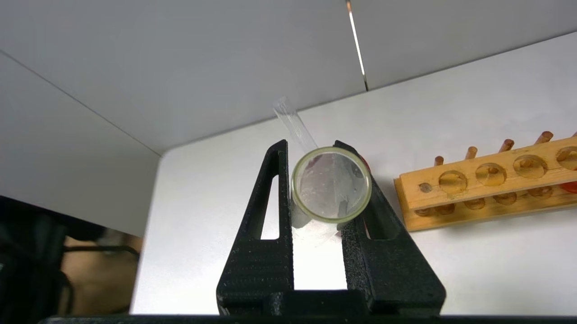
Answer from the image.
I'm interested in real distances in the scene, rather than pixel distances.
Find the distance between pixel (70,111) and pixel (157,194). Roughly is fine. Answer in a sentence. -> Measured point to point, pixel (70,111) and pixel (157,194) are 191 mm apart.
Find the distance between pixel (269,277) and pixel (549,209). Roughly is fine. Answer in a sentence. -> Measured point to point, pixel (269,277) and pixel (549,209) are 349 mm apart.
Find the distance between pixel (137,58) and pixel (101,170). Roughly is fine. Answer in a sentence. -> Measured point to point, pixel (137,58) and pixel (101,170) are 353 mm apart.
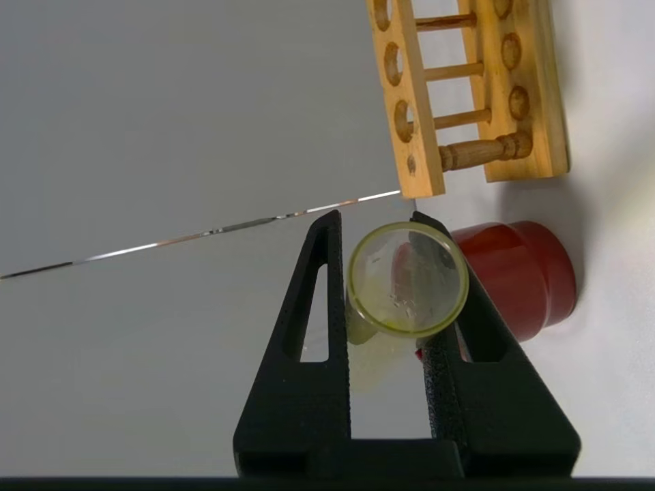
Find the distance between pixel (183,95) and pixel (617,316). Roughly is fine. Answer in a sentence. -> Measured point to point, pixel (183,95) and pixel (617,316) are 372 mm apart.
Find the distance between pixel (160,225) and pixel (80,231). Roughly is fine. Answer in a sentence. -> Measured point to point, pixel (160,225) and pixel (80,231) are 67 mm apart.
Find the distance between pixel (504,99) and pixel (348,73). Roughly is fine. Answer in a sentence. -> Measured point to point, pixel (504,99) and pixel (348,73) are 205 mm apart.
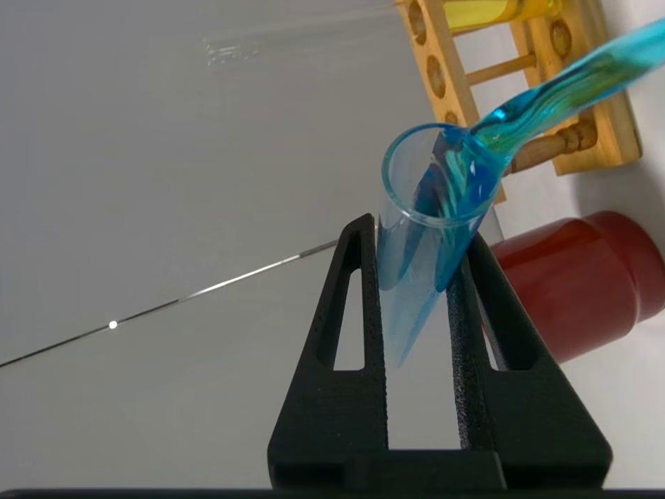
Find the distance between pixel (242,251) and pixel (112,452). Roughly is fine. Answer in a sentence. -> Measured point to point, pixel (242,251) and pixel (112,452) are 227 mm apart.
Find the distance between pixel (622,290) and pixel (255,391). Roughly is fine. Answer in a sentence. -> Measured point to point, pixel (622,290) and pixel (255,391) are 339 mm apart.
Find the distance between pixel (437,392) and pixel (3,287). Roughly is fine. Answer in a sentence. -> Measured point to point, pixel (437,392) and pixel (3,287) are 417 mm apart.
